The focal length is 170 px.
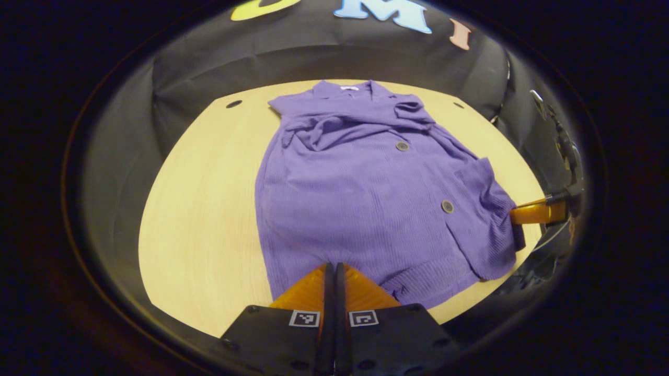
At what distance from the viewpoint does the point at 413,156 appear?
0.250m

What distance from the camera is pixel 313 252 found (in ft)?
0.547

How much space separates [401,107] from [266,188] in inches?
13.56

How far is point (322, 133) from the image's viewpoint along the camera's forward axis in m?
0.265

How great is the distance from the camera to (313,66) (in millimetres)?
462

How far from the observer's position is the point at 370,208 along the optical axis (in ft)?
0.646

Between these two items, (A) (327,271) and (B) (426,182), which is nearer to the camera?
(A) (327,271)

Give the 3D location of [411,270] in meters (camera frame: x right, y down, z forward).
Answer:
(0.083, 0.096, 0.147)

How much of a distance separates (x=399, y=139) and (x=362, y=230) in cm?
20.0

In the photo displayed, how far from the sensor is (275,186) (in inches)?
8.39

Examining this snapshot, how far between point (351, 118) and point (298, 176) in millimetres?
148

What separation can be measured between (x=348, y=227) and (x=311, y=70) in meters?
0.661

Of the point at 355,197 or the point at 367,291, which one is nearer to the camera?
the point at 367,291

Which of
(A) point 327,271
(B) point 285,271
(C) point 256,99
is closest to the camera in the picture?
(A) point 327,271

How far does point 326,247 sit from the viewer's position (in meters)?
0.171

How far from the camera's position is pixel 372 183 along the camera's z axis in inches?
8.62

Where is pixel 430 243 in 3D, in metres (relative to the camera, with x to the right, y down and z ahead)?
(0.116, 0.070, 0.168)

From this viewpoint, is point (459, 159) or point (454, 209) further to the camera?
point (459, 159)

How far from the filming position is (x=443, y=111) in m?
0.415

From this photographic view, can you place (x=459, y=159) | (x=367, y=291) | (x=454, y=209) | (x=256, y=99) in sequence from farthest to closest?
(x=256, y=99)
(x=459, y=159)
(x=454, y=209)
(x=367, y=291)

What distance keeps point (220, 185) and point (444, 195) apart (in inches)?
13.77

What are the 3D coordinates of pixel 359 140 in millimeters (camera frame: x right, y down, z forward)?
(44, -100, 269)

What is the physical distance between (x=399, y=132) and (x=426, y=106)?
11.69 inches
